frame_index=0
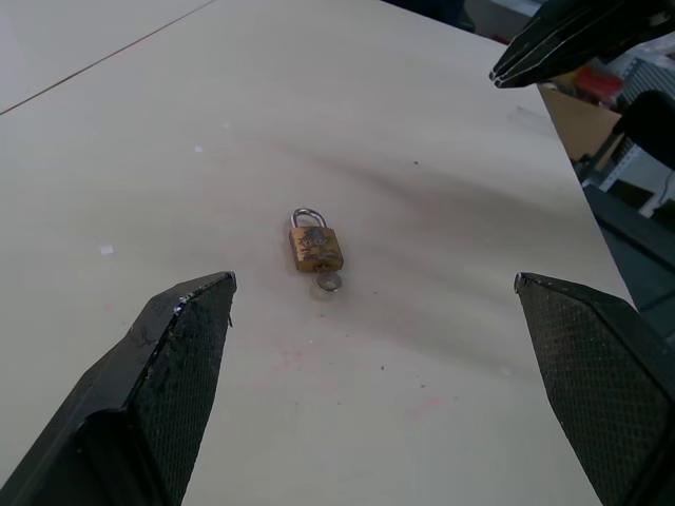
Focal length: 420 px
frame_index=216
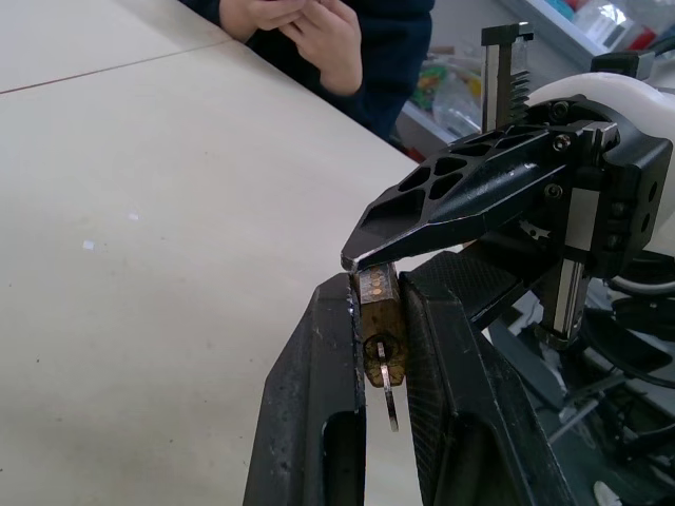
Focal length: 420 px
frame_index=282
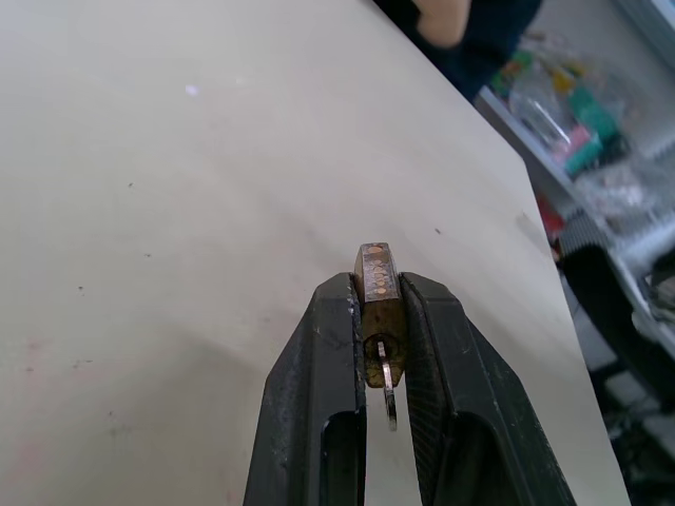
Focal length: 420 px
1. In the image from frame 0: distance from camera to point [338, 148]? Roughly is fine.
Around 29 centimeters.
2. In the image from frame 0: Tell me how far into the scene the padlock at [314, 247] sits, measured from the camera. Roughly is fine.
20 centimeters, roughly.
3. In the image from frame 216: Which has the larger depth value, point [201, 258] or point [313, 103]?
Point [313, 103] is the farther one.
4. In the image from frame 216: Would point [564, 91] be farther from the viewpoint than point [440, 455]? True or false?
True
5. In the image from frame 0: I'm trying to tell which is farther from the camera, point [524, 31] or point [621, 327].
The farther one is point [524, 31].
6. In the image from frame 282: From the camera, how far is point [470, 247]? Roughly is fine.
27 centimeters or so.
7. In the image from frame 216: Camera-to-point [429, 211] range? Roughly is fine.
Its depth is about 9 centimeters.
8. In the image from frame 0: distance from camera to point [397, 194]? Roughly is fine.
26 centimeters from the camera.
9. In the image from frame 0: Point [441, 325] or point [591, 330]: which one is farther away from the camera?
The more distant is point [441, 325].
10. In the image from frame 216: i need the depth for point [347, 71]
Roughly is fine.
Point [347, 71] sits about 57 centimeters away.
